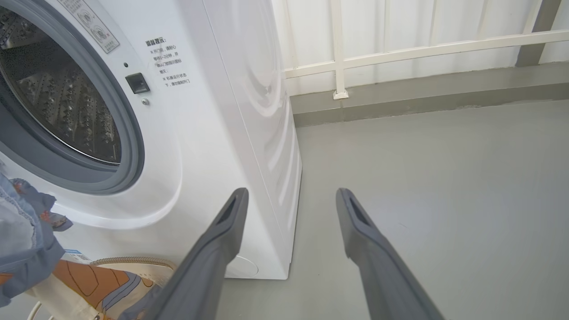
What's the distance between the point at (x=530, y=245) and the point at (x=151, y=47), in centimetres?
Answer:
72.2 centimetres
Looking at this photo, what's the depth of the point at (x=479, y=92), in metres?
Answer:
0.833 metres
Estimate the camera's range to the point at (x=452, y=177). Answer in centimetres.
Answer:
61.8 centimetres
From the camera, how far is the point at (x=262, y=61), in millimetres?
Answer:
402 millimetres
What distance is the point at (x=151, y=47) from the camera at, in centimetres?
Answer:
20.9 centimetres
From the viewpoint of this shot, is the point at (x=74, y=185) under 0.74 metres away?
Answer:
Yes
